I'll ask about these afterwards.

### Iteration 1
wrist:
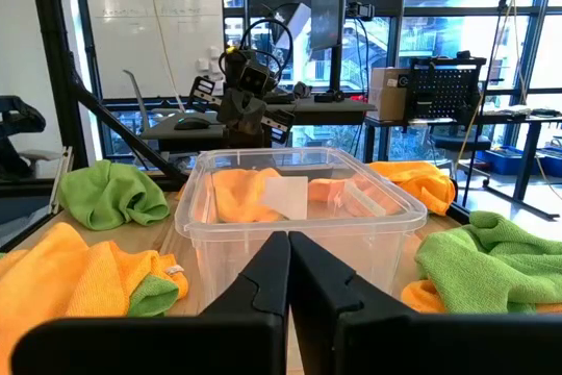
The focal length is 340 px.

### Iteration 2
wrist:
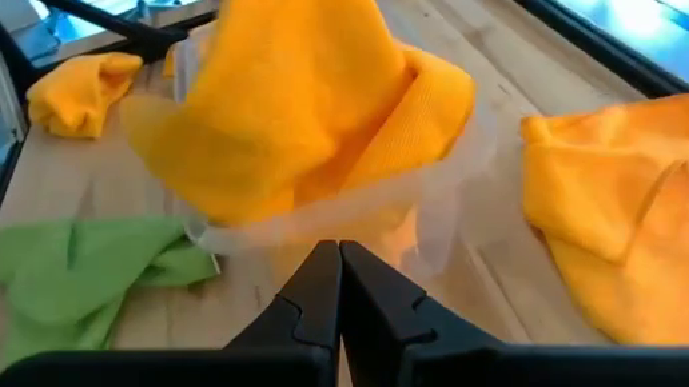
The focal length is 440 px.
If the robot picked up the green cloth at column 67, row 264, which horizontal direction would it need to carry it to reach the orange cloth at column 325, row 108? right
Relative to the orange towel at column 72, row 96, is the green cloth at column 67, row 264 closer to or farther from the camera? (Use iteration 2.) closer
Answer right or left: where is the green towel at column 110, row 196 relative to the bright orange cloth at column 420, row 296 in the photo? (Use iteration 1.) left
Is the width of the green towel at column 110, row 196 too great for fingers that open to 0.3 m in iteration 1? no
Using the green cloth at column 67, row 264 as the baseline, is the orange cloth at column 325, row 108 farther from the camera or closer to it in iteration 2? closer
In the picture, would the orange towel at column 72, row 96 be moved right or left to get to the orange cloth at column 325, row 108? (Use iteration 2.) right
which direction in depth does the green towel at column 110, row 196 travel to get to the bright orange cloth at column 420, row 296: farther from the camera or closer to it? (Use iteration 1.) closer
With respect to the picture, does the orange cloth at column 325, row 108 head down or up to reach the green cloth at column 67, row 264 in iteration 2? down
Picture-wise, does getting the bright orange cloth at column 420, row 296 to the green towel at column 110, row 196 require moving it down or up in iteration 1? up
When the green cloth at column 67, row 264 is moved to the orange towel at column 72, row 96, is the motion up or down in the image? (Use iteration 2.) up
